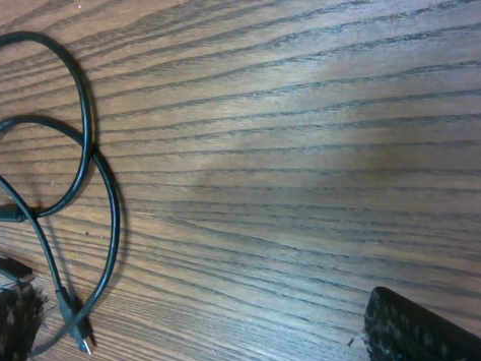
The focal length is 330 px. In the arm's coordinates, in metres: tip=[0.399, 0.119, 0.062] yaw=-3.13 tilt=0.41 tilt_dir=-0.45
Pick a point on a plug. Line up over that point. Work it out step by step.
Plug: at (81, 332)
Spot straight below the gripper: (261, 222)
Error right in the picture ≈ -0.117 m
Error up in the picture ≈ -0.096 m
Picture right, in the arm's axes = (cos(yaw), sin(yaw)) = (cos(-3.13), sin(-3.13)) = (-1.000, -0.012)
Picture up, in the arm's axes = (-sin(yaw), cos(yaw)) = (0.012, -1.000)
Move = error right × picture right + error up × picture up = -0.117 × (-1.000, -0.012) + (-0.096) × (0.012, -1.000) = (0.116, 0.097) m
New position = tip + move = (0.399, 0.119) + (0.116, 0.097) = (0.515, 0.216) m
Length of the move = √(0.116² + 0.097²) = 0.151 m
Lined up before moving (within 0.02 m)? 0.151 ≥ 0.02, so no
